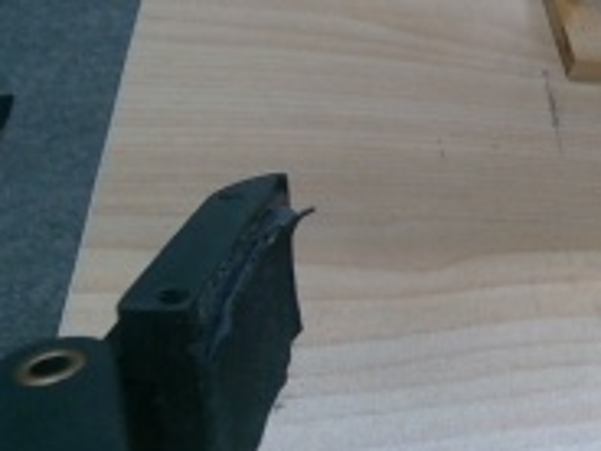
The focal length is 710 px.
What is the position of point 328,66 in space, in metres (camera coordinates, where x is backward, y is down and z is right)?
(-0.255, -0.057, 0.011)

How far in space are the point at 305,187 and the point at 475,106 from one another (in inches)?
2.80

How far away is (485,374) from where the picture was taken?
0.19m

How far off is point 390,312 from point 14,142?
108.5 cm

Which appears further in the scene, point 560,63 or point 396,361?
point 560,63

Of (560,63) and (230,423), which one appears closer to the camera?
(230,423)

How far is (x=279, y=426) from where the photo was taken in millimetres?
180

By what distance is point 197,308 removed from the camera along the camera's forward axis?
0.239 ft

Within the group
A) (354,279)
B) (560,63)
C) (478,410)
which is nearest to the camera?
(478,410)

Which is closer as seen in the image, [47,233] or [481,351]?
[481,351]

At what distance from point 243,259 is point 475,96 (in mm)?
186

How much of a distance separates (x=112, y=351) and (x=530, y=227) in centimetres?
16.7

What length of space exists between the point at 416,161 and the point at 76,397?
0.576ft

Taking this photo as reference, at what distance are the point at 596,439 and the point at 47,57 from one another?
1263 millimetres

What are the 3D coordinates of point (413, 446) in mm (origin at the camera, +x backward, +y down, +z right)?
(-177, 54, 28)

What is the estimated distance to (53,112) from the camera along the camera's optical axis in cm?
120.7

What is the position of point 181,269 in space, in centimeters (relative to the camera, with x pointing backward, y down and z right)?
(-7.9, 0.5, -1.2)

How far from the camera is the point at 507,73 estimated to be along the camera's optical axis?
25.6cm

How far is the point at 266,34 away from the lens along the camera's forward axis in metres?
0.27

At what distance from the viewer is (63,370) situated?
0.07 metres

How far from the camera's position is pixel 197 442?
75mm

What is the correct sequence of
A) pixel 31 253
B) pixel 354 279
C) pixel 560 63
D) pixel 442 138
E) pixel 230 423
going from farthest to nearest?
pixel 31 253 > pixel 560 63 > pixel 442 138 > pixel 354 279 > pixel 230 423

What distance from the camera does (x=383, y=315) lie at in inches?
7.78
